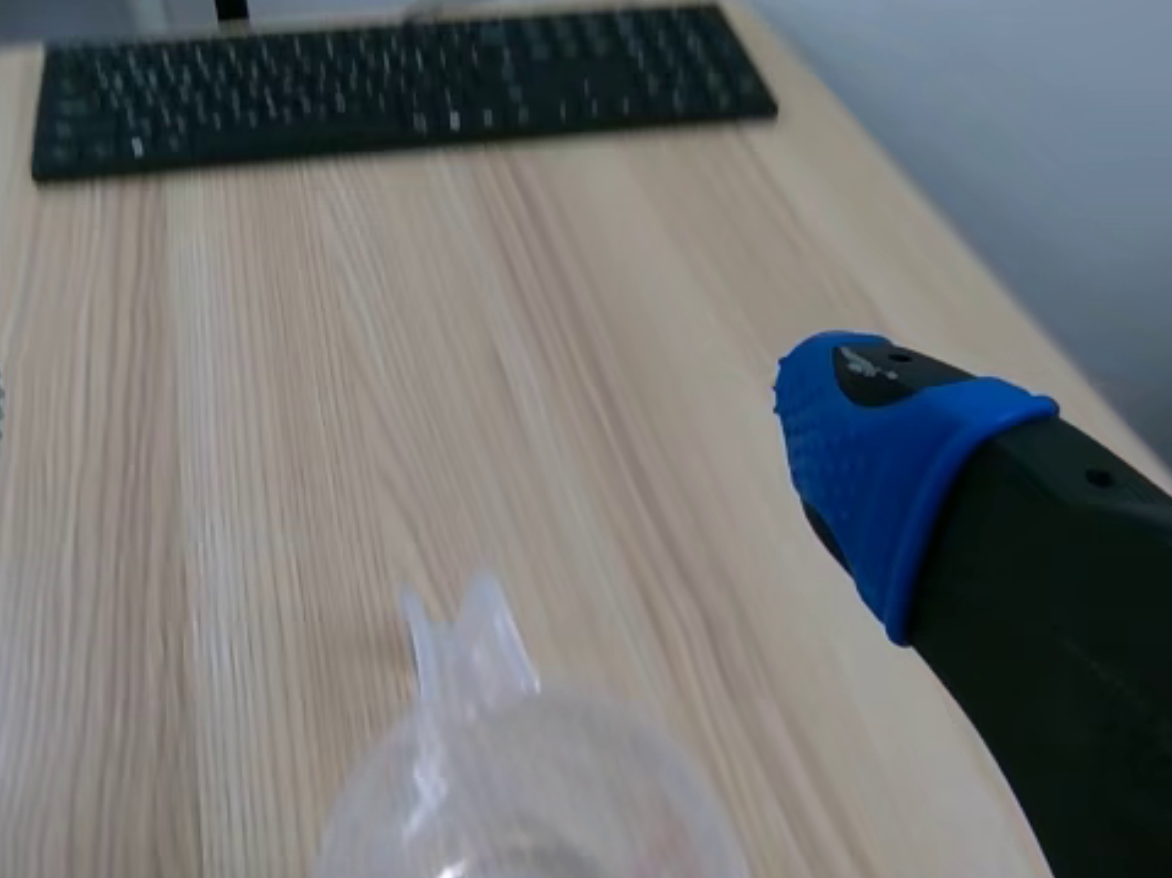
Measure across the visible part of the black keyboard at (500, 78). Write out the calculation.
Real size ≈ 40.9 cm
Endpoints: (38, 114), (750, 60)
Size in the image = sqrt((750 - 38)^2 + (114 - 60)^2) = 714 px
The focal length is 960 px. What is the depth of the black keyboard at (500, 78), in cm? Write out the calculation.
Depth = focal length * real size / size in the image = 960 * 40.9 / 714 = 55.0 cm
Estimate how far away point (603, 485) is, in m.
0.379
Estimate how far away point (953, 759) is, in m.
0.309
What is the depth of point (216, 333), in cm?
43.0
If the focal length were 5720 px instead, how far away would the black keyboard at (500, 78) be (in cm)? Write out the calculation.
Depth = focal length * real size / size in the image = 5720 * 40.9 / 714 = 327.7 cm
